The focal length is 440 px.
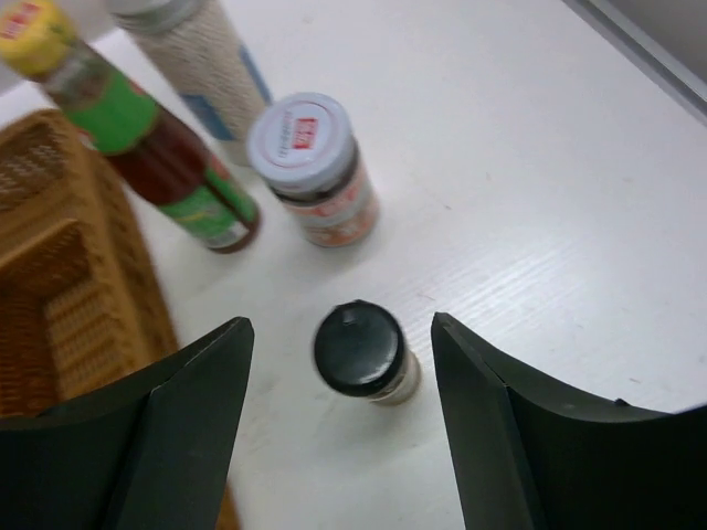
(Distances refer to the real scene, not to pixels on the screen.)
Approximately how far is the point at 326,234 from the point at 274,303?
66 mm

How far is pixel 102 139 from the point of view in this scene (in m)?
0.216

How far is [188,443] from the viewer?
9.4cm

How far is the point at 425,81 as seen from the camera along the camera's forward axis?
0.360 meters

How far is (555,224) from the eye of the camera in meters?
0.294

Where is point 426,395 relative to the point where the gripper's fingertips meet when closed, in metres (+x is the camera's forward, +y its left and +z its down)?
(0.123, -0.050, 0.060)

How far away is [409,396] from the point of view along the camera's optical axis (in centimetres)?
26.8

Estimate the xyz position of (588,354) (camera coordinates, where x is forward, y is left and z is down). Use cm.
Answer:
(26.1, -14.1, 5.2)

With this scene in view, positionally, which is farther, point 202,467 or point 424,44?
point 424,44

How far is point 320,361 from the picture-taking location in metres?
0.185

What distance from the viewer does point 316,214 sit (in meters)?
0.269

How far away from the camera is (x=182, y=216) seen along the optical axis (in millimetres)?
279

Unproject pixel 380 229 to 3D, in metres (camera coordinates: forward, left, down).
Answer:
(0.320, -0.018, -0.029)

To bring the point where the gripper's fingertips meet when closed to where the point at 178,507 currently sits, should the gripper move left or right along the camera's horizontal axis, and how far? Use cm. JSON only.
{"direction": "left", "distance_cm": 3.2}

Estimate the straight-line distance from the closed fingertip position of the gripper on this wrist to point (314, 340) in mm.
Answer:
45

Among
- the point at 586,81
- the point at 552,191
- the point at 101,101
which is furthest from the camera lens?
the point at 586,81

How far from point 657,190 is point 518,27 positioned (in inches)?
7.07

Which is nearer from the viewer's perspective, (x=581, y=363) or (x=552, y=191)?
(x=581, y=363)

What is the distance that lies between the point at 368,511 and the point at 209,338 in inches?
7.55

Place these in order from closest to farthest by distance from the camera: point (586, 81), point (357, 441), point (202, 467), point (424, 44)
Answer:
point (202, 467), point (357, 441), point (586, 81), point (424, 44)

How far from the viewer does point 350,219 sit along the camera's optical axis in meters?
0.288

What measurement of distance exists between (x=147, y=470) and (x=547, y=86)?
0.364 m

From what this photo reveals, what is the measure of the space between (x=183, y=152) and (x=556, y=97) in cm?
27.2

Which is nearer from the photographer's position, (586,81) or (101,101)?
(101,101)

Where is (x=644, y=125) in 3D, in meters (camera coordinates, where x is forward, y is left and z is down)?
(0.305, -0.206, -0.102)

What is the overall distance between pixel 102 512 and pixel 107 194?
331mm

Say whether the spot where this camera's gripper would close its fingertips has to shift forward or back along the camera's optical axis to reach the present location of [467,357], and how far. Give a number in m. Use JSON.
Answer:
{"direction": "back", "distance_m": 0.047}
